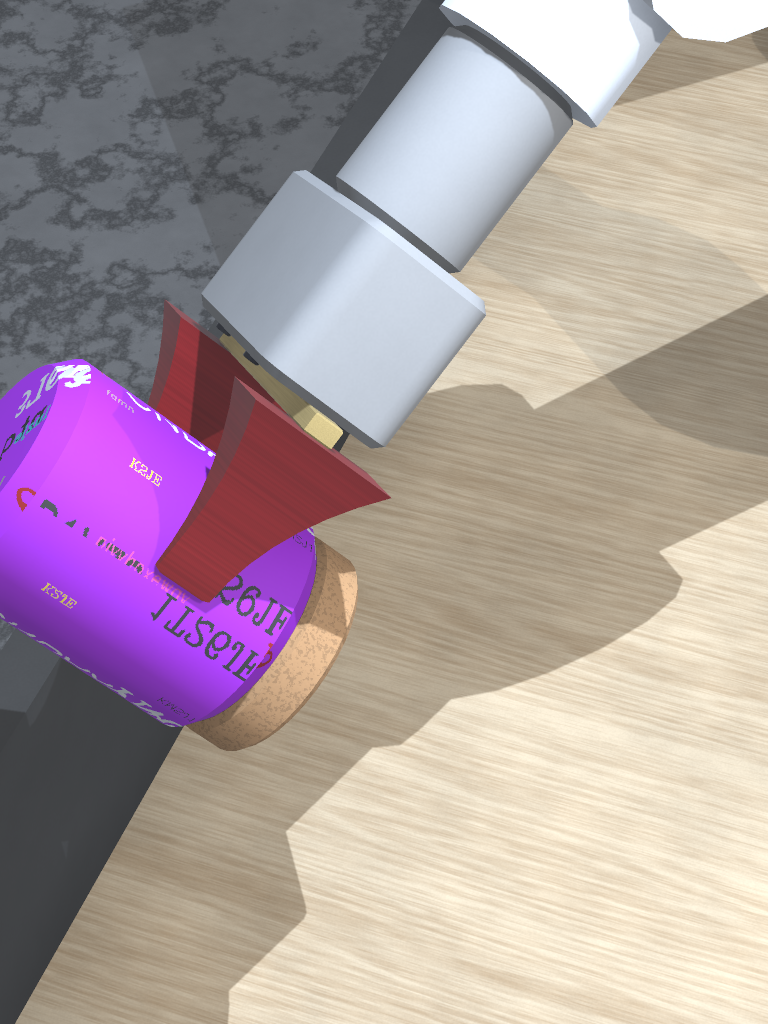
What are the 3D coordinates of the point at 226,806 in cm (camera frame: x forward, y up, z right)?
(93.6, -11.0, -5.9)

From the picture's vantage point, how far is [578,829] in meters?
0.922

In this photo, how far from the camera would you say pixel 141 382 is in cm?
199.3

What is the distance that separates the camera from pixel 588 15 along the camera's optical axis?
0.649 meters

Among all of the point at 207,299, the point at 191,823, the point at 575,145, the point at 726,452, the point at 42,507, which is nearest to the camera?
the point at 42,507

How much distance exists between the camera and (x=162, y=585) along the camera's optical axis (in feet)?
2.143

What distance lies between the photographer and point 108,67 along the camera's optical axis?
2284mm

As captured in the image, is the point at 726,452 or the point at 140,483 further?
the point at 726,452

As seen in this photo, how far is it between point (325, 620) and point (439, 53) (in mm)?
154

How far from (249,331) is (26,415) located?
63mm

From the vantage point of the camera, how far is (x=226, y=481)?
63.6cm

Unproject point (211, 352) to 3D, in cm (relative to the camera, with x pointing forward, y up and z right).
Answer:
(71.1, 4.5, -4.9)

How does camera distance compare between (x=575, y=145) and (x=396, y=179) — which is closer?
(x=396, y=179)

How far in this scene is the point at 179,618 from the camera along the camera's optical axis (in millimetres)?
657

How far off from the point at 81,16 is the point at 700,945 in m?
1.628

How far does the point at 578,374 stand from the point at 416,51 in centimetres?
15.5

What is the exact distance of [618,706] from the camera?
961mm
